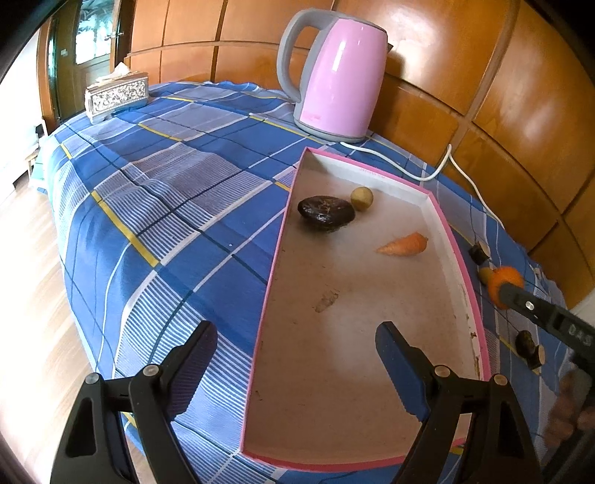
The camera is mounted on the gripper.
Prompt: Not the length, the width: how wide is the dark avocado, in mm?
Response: 51 mm

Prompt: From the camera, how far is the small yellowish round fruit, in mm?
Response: 235 mm

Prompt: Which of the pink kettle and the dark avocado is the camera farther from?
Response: the pink kettle

